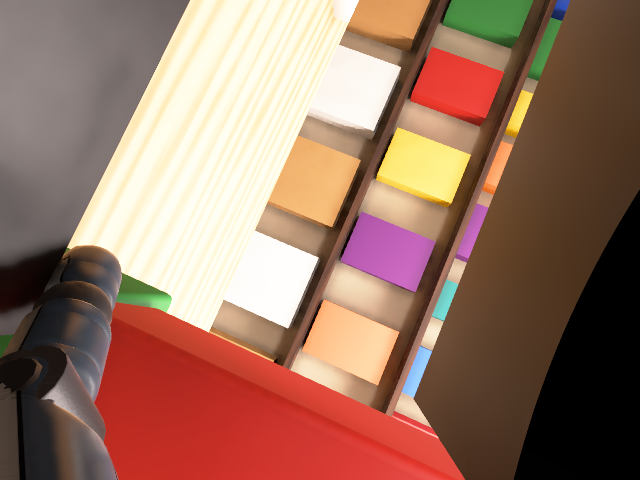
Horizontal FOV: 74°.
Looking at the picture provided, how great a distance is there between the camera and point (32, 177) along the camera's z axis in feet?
0.339

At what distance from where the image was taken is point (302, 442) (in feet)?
0.512

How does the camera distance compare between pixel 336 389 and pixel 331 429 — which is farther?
pixel 336 389

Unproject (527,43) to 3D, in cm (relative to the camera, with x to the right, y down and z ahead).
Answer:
(108.5, -102.8, 223.4)

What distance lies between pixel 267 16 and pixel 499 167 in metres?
1.757

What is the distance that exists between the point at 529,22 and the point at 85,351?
8.895ft

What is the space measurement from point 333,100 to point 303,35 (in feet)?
4.914

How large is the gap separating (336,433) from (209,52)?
0.409m

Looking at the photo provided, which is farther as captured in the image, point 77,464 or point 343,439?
point 343,439

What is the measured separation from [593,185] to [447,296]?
6.714 ft

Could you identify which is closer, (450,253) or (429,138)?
(450,253)

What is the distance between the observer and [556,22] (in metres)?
2.113

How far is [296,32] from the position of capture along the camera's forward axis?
25.73 inches

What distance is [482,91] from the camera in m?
2.111

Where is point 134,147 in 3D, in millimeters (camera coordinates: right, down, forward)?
(-168, -84, 387)

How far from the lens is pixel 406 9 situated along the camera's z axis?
7.144 feet

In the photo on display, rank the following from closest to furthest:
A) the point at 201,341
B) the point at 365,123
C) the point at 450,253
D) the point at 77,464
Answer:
the point at 77,464
the point at 201,341
the point at 450,253
the point at 365,123

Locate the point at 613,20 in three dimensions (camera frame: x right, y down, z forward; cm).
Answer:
(1.8, -1.4, 2.7)

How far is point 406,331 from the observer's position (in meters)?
2.074

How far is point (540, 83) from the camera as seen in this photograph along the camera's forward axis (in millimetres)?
39

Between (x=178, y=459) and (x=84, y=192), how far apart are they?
10.1 cm

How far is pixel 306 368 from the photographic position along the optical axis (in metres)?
2.082

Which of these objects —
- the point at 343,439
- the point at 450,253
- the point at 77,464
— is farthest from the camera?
the point at 450,253
